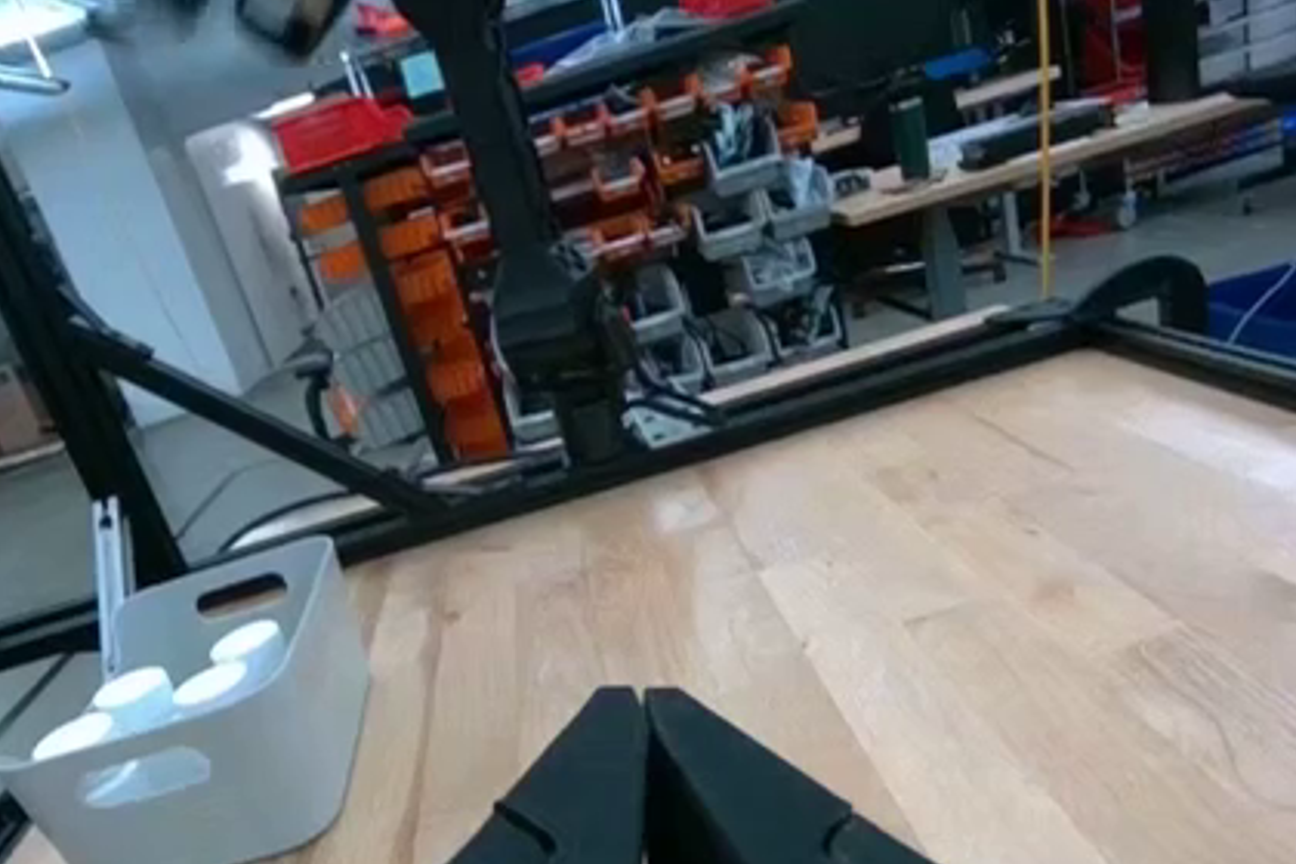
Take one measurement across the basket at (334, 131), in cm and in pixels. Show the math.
Physical size ~ 33.1 cm
Edge pixels: (282, 148), (402, 108)
Apparent size = sqrt((402 - 282)**2 + (148 - 108)**2) = 126 px
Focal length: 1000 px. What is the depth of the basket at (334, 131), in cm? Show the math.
Depth = focal length * physical size / apparent size = 1000 * 33.1 / 126 = 262.7 cm
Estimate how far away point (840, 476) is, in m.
0.659
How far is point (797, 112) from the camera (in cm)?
253.7
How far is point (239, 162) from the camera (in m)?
5.280
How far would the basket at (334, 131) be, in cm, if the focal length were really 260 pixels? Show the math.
Depth = focal length * physical size / apparent size = 260 * 33.1 / 126 = 68.3 cm
